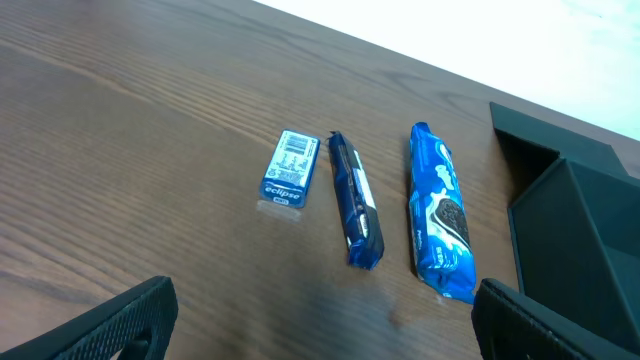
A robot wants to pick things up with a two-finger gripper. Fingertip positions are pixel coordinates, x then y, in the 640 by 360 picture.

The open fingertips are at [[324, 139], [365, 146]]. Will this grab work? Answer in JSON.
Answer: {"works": false, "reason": "slips"}

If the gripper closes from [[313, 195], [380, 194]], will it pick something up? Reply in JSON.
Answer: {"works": true}

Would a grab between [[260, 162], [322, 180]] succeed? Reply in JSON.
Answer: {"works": true}

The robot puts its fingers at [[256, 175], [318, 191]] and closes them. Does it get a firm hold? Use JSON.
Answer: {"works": true}

